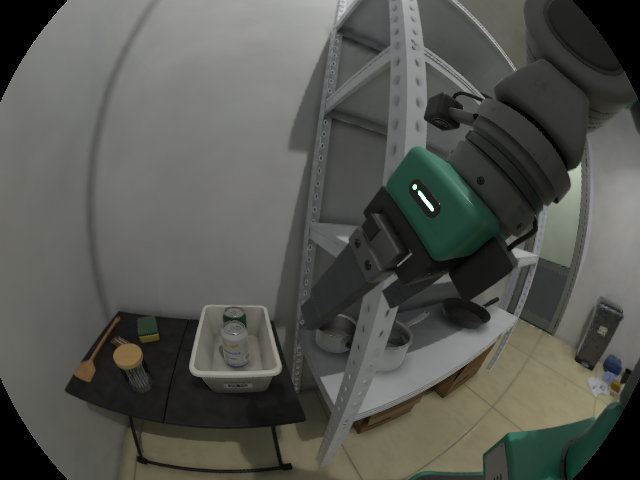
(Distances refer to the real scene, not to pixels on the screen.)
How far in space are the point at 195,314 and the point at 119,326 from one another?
287 millimetres

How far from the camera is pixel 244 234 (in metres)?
0.593

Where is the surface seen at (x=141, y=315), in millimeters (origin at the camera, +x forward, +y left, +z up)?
(505, 615, -260)

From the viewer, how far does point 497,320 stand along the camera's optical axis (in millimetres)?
776

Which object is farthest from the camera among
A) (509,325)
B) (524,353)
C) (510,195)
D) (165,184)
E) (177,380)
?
(524,353)

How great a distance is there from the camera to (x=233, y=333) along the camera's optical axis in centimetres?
41.7

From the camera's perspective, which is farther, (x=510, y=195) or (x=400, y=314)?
(x=400, y=314)

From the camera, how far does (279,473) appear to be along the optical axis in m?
0.386

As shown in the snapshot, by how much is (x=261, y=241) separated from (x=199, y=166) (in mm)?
292

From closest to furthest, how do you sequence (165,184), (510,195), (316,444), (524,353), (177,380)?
(510,195) → (177,380) → (165,184) → (316,444) → (524,353)

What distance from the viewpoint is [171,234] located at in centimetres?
51.3

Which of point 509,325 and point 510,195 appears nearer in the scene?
point 510,195

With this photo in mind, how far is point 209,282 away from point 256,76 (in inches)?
25.89

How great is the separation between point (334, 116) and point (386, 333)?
1.976 ft

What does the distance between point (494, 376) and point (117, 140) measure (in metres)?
2.147

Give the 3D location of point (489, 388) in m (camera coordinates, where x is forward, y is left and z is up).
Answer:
(0.723, -1.002, -0.878)

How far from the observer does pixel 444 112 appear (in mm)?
116

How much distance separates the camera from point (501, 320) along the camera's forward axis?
771 millimetres

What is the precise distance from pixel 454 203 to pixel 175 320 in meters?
0.771

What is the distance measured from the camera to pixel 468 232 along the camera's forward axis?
0.206 ft

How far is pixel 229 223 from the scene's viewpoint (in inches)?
22.45

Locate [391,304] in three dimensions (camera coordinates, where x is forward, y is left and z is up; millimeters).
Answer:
(218, -80, -72)

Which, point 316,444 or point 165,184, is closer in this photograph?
point 165,184
